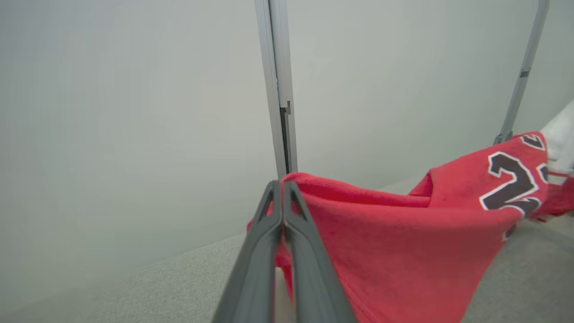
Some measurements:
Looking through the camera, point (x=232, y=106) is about 53.6 cm away.
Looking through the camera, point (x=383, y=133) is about 72.7 cm away.
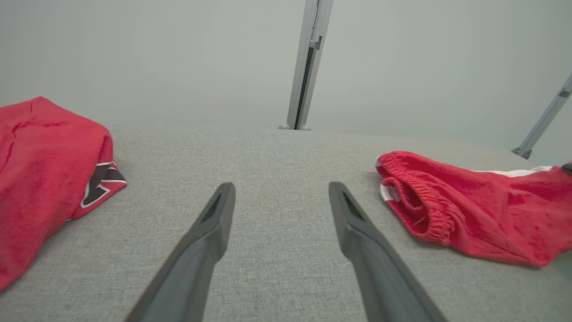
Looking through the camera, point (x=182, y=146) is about 32.8 cm away.
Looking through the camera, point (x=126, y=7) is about 54.5 cm away.
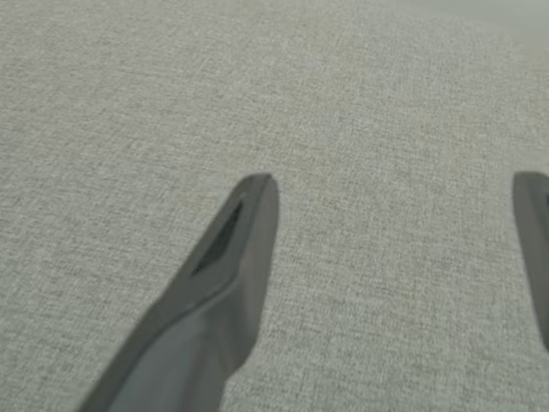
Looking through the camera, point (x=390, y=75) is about 31.7 cm away.
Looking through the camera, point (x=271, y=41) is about 33.5 cm away.
